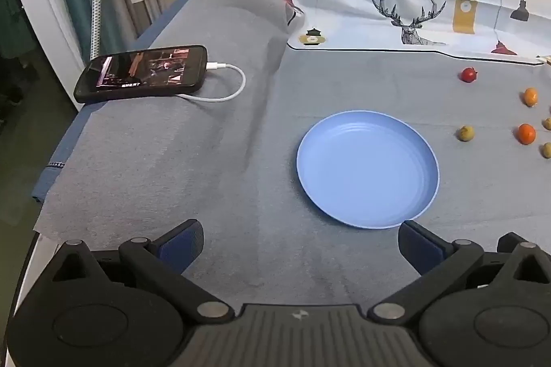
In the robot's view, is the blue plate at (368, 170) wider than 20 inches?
no
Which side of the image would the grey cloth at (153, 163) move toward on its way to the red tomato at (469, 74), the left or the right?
right
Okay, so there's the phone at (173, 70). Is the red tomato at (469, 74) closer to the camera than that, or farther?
farther
